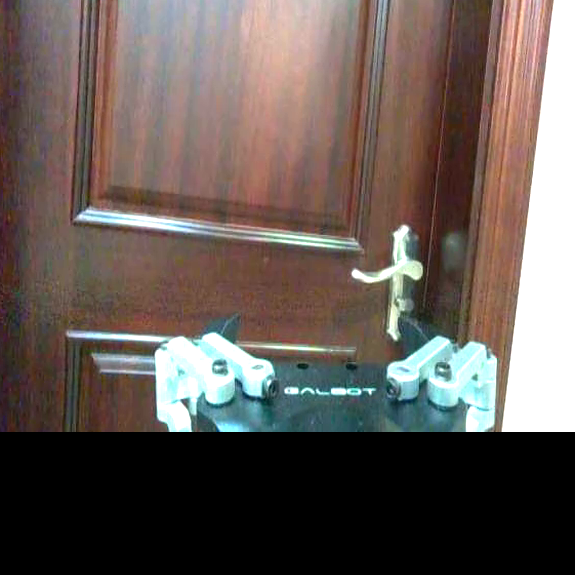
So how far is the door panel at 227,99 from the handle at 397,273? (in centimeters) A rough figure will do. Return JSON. {"estimate_cm": 32}
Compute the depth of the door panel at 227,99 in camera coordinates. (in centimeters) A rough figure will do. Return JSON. {"estimate_cm": 50}
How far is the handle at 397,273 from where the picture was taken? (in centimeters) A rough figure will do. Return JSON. {"estimate_cm": 50}
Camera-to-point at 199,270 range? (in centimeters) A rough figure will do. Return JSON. {"estimate_cm": 50}
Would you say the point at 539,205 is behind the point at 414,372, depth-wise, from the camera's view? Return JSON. {"estimate": true}
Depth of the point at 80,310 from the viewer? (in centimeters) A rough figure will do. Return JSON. {"estimate_cm": 49}
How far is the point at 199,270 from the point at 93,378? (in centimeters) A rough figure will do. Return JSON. {"estimate_cm": 19}
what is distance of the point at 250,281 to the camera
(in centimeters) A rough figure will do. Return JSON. {"estimate_cm": 52}
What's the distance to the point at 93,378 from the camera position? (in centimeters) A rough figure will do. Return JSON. {"estimate_cm": 49}
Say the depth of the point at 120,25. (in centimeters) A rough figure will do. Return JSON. {"estimate_cm": 47}
